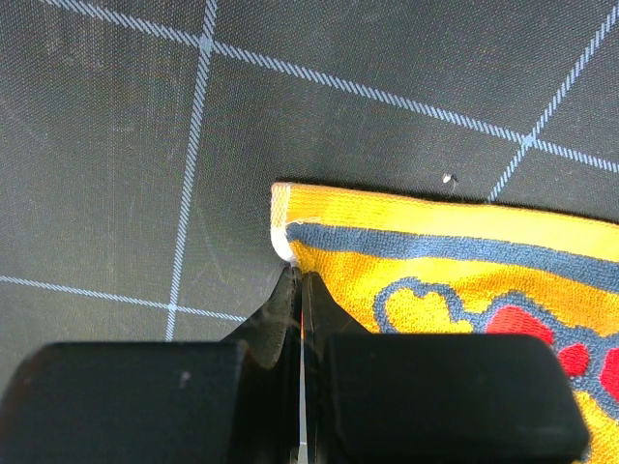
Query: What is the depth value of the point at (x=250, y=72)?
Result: 10.8cm
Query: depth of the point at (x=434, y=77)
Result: 11.0cm
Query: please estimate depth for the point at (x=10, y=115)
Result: 11.3cm
